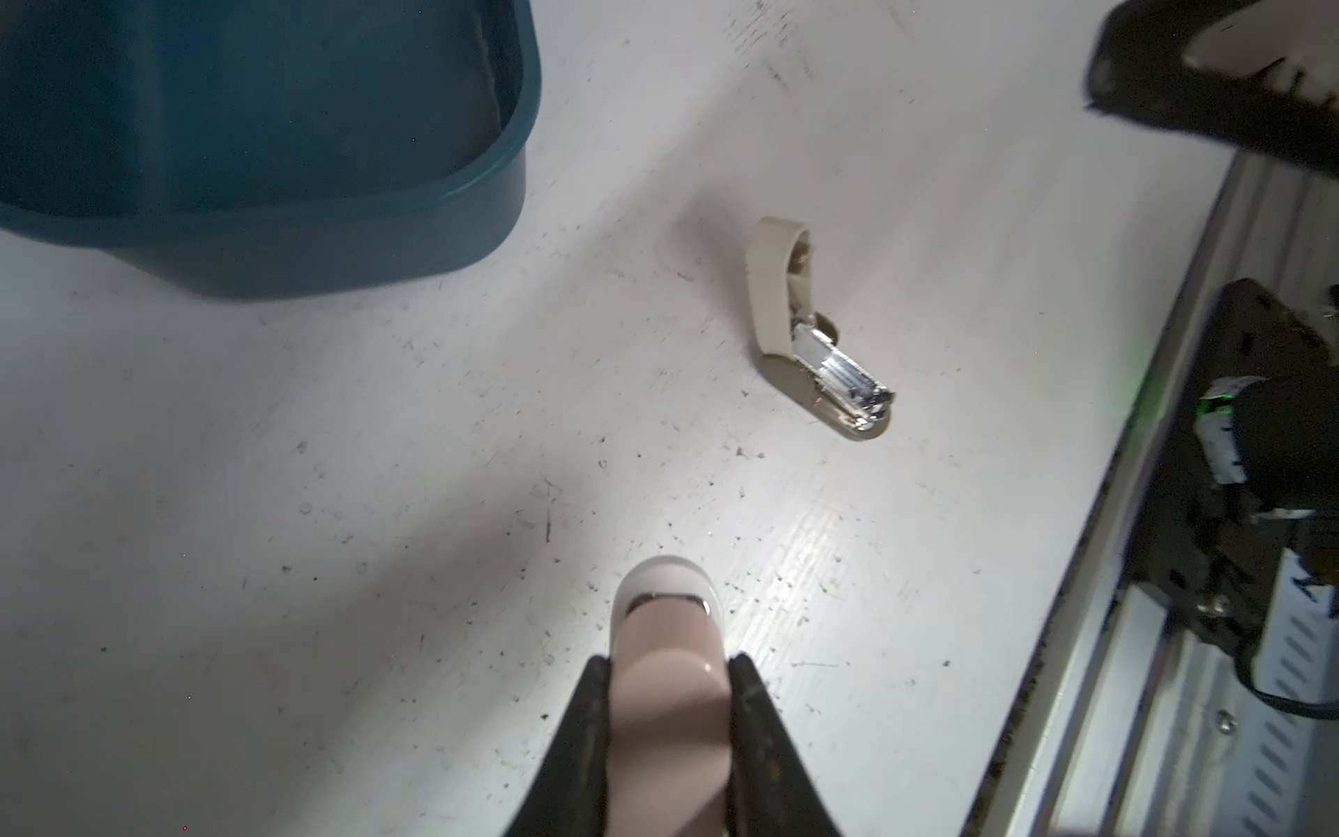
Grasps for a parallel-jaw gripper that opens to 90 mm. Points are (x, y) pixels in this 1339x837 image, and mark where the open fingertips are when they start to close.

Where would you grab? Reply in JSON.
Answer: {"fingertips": [[721, 339], [822, 264]]}

